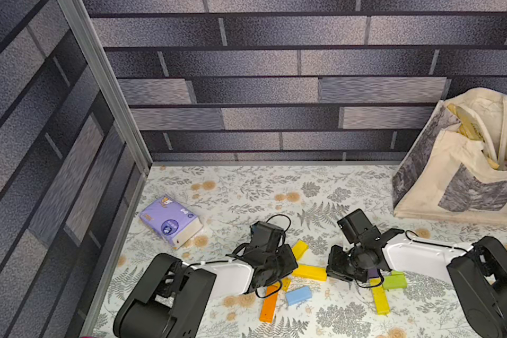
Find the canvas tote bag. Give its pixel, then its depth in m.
(472, 155), 0.889 m
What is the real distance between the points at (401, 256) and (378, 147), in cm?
61.2
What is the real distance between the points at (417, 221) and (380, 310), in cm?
29.6
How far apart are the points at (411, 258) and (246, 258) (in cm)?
33.6
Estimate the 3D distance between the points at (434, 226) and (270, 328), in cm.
53.1
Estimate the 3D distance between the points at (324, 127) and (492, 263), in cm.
70.9
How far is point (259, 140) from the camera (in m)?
1.21
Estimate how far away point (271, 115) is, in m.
1.14
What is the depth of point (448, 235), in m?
1.06
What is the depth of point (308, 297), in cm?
94.7
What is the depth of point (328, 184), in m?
1.19
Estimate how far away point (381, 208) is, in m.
1.12
